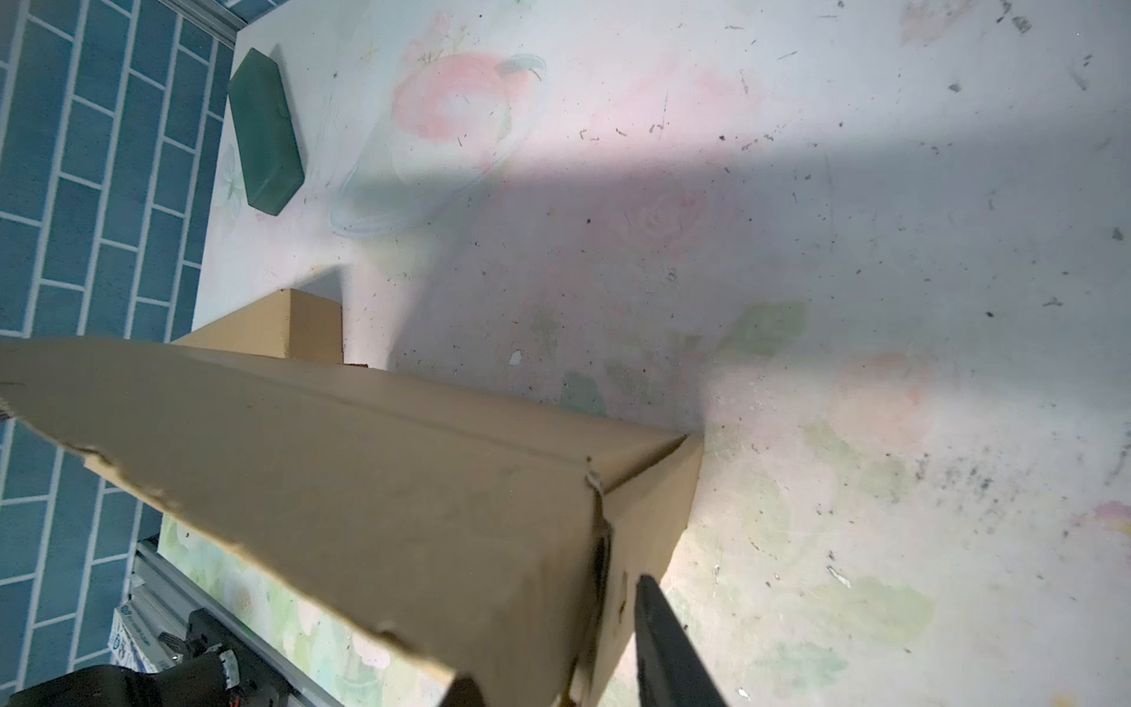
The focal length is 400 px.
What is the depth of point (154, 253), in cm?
57.5
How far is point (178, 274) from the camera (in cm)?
59.8
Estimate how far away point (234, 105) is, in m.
0.501
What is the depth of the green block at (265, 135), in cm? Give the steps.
Actual size ≈ 20.0 cm
Edges: (250, 49), (280, 211)
Size in pixels = √((280 − 250)² + (211 − 49)²) = 165 px
Depth = focal length × actual size ÷ size in pixels = 400 × 20.0 ÷ 165 = 48.5 cm
